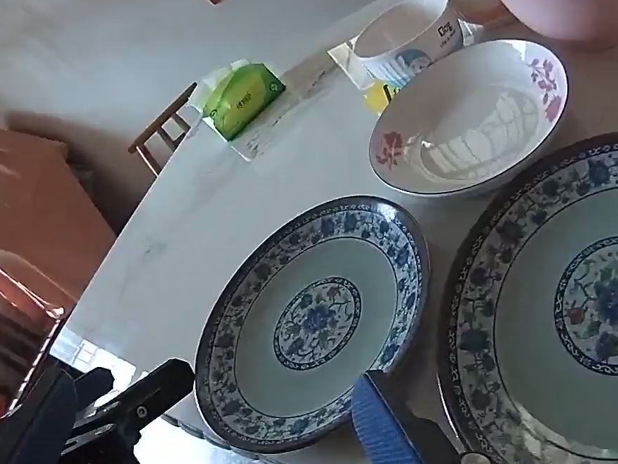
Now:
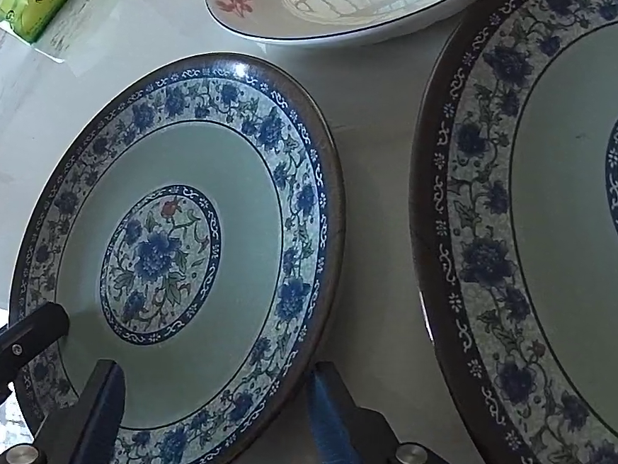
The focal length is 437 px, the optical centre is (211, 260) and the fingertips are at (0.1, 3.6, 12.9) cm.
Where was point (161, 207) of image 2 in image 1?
[327, 290]
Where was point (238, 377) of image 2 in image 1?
[349, 392]
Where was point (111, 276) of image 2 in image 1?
[284, 326]
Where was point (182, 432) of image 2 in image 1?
[307, 419]
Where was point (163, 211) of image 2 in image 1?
[329, 292]
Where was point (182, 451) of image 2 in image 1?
[305, 428]
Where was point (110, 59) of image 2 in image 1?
[287, 169]
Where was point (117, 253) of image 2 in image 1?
[292, 312]
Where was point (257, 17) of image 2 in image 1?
[399, 171]
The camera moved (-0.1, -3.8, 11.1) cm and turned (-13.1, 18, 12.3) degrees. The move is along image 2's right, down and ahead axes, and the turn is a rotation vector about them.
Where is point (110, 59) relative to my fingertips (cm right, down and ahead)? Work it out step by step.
Same point in image 1: (287, 169)
Lens distortion: too large to triangulate
Estimated depth ~ 30.2 cm
Right of the camera ~ -7.7 cm
Down from the camera ~ -15.3 cm
From the fingertips = (right, down, depth) - fingertips = (-7.7, -15.3, 30.2) - (0.1, 3.6, 12.9) = (-7.8, -18.9, 17.3) cm
Between the fingers? no
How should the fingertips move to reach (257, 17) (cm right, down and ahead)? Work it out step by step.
Same point in image 1: (399, 171)
Lens distortion: too large to triangulate
Estimated depth ~ 16.9 cm
Right of the camera ~ 2.0 cm
Down from the camera ~ -10.6 cm
From the fingertips = (right, down, depth) - fingertips = (2.0, -10.6, 16.9) - (0.1, 3.6, 12.9) = (1.9, -14.2, 4.0) cm
Between the fingers? no
